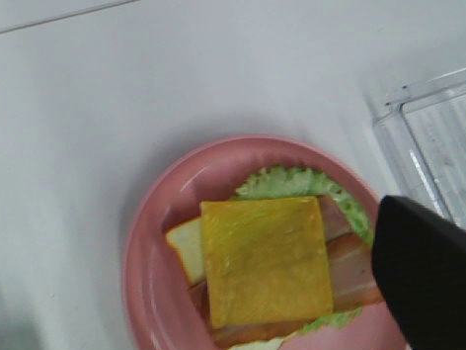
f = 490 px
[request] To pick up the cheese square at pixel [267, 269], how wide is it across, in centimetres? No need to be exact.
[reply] 9 cm
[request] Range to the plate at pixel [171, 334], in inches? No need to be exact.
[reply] 14 in
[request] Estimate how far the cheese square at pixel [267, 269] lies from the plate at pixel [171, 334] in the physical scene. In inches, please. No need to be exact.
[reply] 3 in
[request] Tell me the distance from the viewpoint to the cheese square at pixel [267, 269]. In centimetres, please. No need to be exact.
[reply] 34 cm
